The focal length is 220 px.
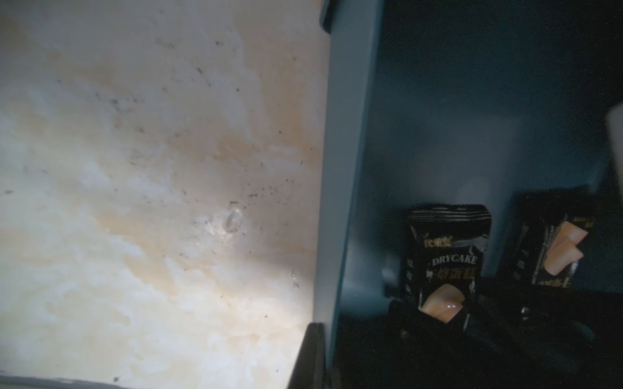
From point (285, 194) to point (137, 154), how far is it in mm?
65

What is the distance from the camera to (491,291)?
0.12m

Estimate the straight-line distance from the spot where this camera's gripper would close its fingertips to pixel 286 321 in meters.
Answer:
0.04

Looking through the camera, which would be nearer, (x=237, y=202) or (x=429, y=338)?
(x=429, y=338)

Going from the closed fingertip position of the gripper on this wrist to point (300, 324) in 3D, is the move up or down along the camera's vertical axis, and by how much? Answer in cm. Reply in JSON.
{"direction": "down", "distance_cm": 1.8}

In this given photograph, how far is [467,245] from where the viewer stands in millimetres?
117

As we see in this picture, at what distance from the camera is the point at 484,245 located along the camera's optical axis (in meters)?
0.12

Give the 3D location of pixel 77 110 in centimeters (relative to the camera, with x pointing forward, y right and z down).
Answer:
(8.5, -9.4, -3.4)

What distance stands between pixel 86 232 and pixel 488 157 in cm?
20.2

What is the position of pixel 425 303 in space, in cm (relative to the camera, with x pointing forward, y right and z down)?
(11.9, 5.9, 5.1)

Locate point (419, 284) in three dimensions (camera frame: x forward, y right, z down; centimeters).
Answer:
(11.6, 5.4, 4.0)

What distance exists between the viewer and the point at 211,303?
0.388ft

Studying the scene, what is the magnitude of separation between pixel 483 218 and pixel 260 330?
0.14 meters

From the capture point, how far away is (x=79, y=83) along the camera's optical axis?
0.272ft

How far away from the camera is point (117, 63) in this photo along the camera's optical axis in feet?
0.27

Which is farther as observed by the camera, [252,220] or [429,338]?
[252,220]

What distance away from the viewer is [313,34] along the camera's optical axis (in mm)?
93

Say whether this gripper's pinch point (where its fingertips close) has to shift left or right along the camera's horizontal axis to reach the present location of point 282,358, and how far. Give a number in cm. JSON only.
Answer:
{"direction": "left", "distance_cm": 2.2}

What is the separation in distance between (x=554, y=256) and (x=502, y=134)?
77 millimetres

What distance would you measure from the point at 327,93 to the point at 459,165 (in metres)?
0.08

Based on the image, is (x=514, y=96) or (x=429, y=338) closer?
(x=429, y=338)

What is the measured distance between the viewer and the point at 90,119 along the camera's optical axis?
87mm

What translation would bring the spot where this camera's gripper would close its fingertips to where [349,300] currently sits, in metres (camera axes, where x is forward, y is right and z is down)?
(0.031, 0.018, 0.002)

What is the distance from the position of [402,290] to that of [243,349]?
0.329ft

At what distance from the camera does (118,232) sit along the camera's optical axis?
0.10 metres
